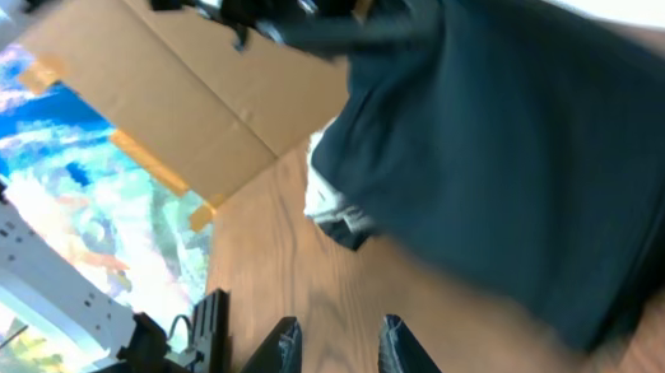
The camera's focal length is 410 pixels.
Question: How far into the scene is the spot at column 409, row 318, counting from the camera? Tell me briefly.
Answer: I'd estimate 44.4 centimeters.

Question: The spot at column 182, row 204 and the spot at column 291, row 37: distance? Tell me briefly.
Answer: Estimated: 92.4 centimeters.

Question: How far from the camera would you say the spot at column 291, row 37 is? Tell me briefly.
Answer: It's roughly 19.2 centimeters from the lens.

Question: Depth reading at the spot at column 293, row 138? Tell me briefly.
Answer: That's 98.1 centimeters.

Question: 200 centimeters — is the spot at column 182, row 204 closer than that to the camera?
Answer: Yes

Question: Between the spot at column 172, row 68 and the spot at column 293, row 138, how far is it? Tell me briefly.
Answer: Around 29.7 centimeters.

Question: Let me know the depth of the spot at column 215, row 125. Tell me briefly.
Answer: Depth: 94.6 centimeters.

